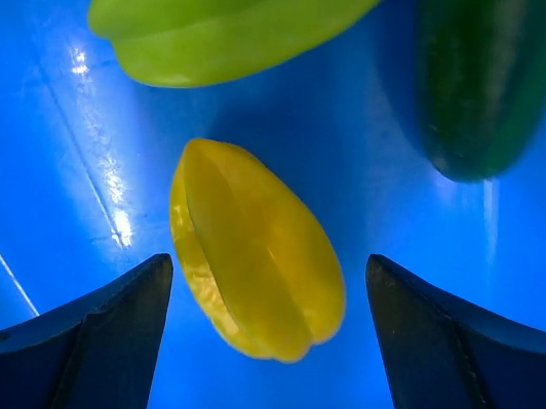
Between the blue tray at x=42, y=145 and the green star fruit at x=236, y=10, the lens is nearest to the green star fruit.
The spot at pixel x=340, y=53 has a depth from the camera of 157 millimetres.
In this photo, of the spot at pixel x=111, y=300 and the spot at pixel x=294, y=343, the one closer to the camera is the spot at pixel x=111, y=300.
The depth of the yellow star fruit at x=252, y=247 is 142 millimetres.
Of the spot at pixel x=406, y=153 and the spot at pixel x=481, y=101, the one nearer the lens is the spot at pixel x=481, y=101.
